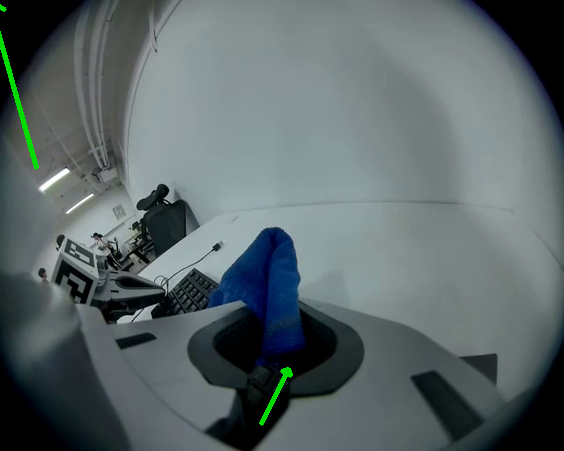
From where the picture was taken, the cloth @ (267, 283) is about ninety-four millimetres away.
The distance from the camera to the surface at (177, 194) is eight hundred fifty-six millimetres.
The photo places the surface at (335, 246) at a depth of two hundred twenty-three millimetres.
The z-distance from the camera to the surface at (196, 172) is six hundred thirteen millimetres.
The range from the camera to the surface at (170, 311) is one hundred sixty-four millimetres.
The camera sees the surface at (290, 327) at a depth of sixty-eight millimetres.
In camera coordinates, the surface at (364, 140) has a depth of two hundred forty-seven millimetres.
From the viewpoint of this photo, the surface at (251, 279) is ninety millimetres away.
